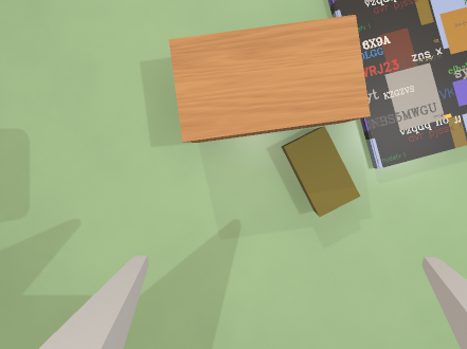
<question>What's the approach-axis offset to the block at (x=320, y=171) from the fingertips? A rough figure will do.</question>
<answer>11 centimetres</answer>
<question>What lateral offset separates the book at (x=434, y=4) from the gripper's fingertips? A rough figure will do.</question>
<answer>11 centimetres to the right</answer>
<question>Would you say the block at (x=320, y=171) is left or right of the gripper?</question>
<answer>Right</answer>
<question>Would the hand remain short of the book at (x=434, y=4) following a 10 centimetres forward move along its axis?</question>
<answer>Yes</answer>
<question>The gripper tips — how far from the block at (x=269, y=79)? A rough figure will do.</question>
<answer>10 centimetres</answer>
